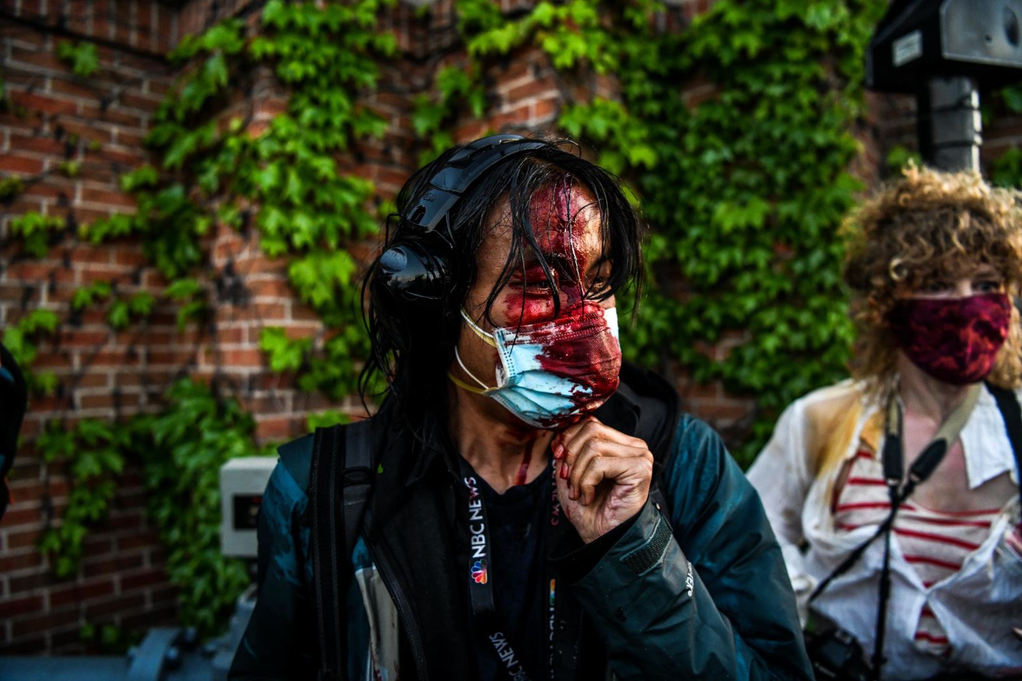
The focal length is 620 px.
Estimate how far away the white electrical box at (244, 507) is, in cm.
214.6
